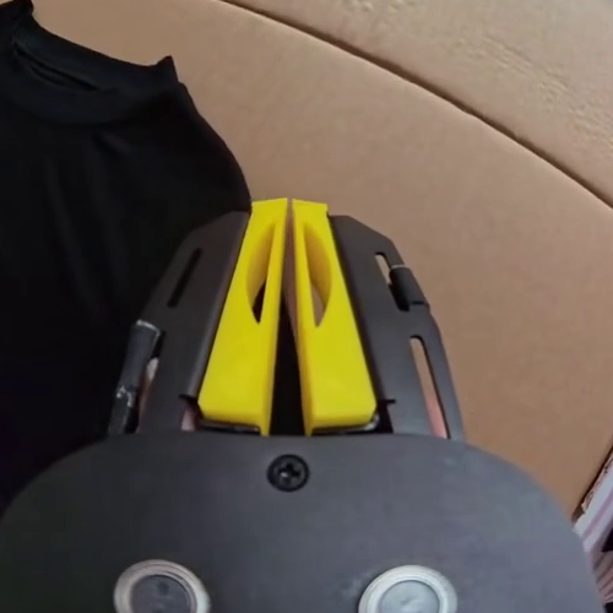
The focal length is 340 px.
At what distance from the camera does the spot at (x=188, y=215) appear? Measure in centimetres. about 25.7 cm
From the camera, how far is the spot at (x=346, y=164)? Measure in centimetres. about 26.1 cm
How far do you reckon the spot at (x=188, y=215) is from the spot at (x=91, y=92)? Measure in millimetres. about 173 mm
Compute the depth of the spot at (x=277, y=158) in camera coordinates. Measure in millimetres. about 261 mm
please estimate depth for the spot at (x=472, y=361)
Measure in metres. about 0.270 m
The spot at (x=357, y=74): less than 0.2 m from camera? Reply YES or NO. NO
